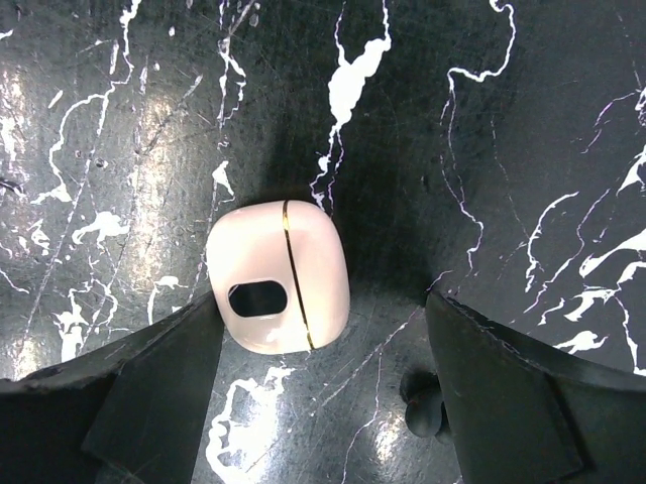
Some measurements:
Should the jaws be shifted right to match up with the charging case at (278, 277)?
Nope.
What's the distance from my viewpoint to the charging case at (278, 277) in cm? No need to be exact. Tell me briefly.
Along the camera's viewing axis, the charging case at (278, 277) is 12 centimetres out.
